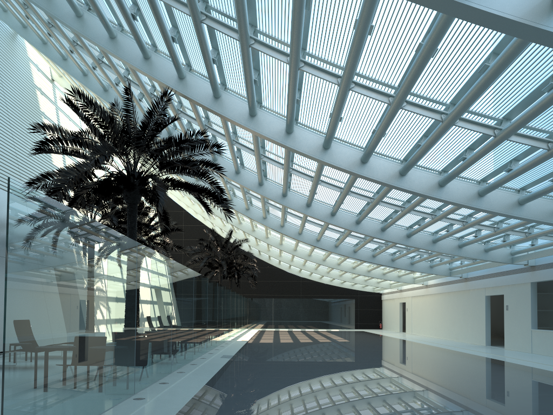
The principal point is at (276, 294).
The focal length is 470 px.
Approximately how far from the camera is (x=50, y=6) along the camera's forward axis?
11.3m

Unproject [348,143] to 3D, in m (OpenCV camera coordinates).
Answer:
(1.73, -3.63, 11.27)

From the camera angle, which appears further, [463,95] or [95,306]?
[463,95]

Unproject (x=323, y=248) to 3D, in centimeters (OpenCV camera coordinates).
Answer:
(233, -231, 2325)

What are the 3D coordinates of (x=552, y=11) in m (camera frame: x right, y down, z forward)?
(2.91, -2.99, 4.96)

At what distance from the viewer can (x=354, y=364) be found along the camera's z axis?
13.6m

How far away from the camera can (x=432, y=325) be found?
93.2 feet

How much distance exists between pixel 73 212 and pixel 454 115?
6101mm

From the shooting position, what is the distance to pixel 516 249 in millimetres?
17155

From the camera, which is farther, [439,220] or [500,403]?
[439,220]

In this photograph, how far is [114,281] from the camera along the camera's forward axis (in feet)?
23.2

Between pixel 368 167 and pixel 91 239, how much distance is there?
7.13 metres

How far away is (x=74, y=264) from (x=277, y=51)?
5279 mm

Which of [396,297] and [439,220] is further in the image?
[396,297]

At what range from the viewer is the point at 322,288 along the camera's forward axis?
41987 mm

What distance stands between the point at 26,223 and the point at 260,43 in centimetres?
565

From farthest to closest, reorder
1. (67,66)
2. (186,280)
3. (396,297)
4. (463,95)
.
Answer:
(396,297)
(67,66)
(186,280)
(463,95)

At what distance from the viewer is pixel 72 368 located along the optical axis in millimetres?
5632

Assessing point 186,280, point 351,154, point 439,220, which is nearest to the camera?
point 351,154

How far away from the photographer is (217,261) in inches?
1205

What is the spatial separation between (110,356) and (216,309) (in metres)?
12.4

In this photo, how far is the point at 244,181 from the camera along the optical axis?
17.2 metres

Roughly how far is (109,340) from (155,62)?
758 cm
